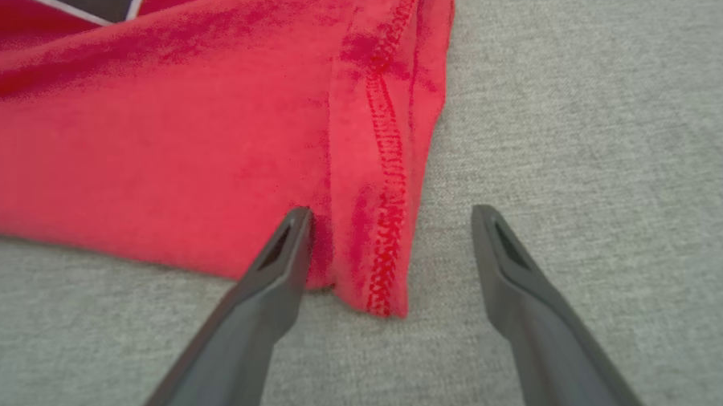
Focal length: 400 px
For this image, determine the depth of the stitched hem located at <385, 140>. 0.111 metres.
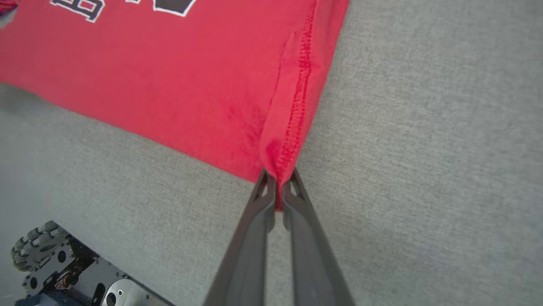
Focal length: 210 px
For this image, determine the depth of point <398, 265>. 0.118 metres.
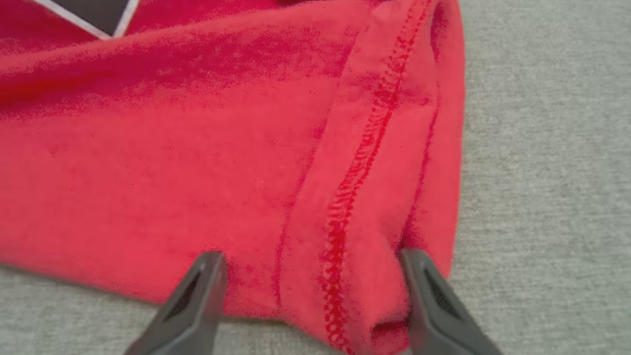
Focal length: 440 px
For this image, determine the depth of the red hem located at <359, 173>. 0.116 metres.
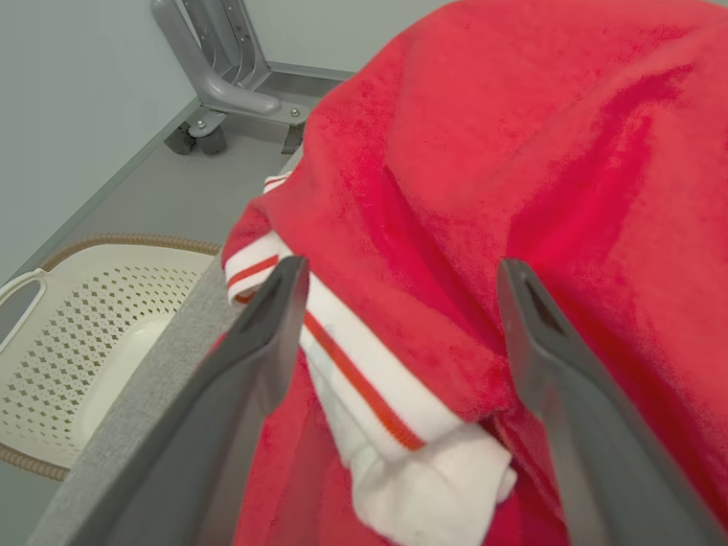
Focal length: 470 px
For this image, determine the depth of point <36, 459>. 0.413 metres.
